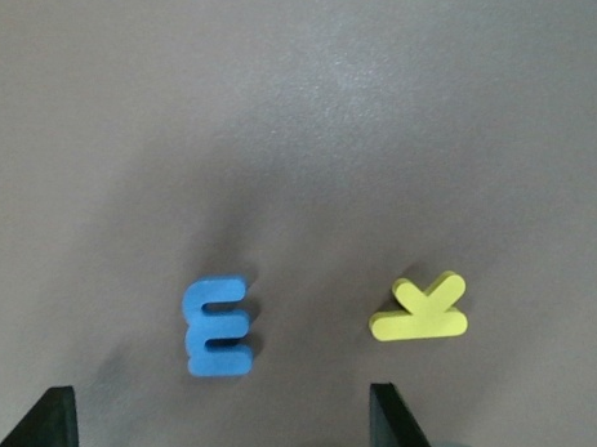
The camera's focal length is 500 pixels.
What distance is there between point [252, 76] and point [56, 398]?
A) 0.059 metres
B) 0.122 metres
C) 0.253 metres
B
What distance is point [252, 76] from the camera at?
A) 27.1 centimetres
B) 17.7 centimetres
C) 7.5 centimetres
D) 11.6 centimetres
B
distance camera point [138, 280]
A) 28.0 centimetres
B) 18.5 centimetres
B
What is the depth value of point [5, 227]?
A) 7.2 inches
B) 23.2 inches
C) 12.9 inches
A
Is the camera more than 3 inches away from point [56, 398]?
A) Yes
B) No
A
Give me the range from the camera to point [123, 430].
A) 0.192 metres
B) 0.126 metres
A
